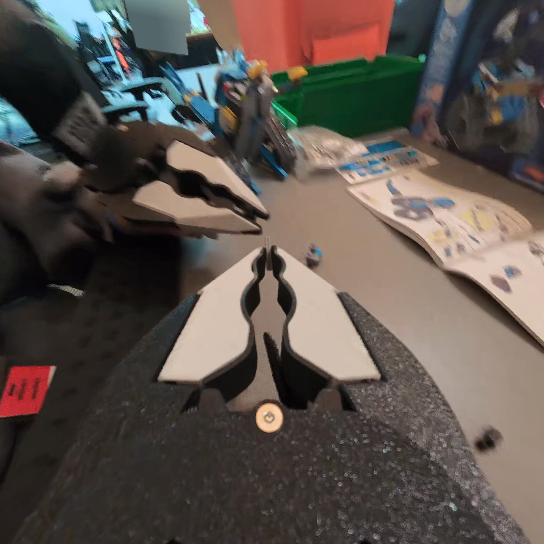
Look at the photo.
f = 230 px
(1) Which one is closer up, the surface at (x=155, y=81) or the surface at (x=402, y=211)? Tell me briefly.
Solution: Looks like the surface at (x=402, y=211).
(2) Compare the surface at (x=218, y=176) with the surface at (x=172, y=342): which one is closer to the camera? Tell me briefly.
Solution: I'd say the surface at (x=172, y=342).
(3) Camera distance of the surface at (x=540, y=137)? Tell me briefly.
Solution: Around 294 mm.
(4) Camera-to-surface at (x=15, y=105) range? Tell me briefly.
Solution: The surface at (x=15, y=105) sits about 133 mm away.
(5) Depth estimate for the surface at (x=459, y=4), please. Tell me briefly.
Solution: That's 326 mm.
